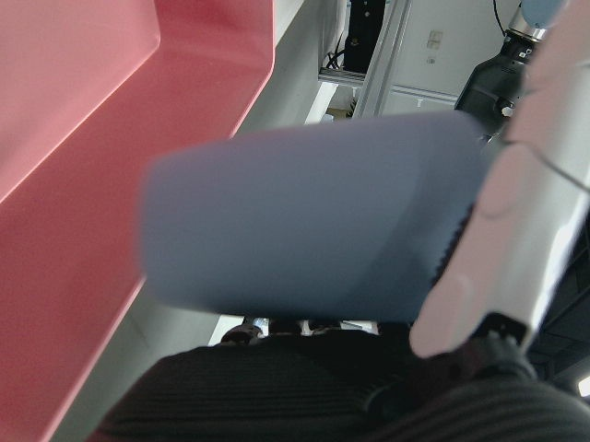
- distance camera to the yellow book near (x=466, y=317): No yellow book visible.
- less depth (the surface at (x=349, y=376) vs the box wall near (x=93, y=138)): The surface at (x=349, y=376).
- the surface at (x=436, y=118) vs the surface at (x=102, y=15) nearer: The surface at (x=436, y=118).
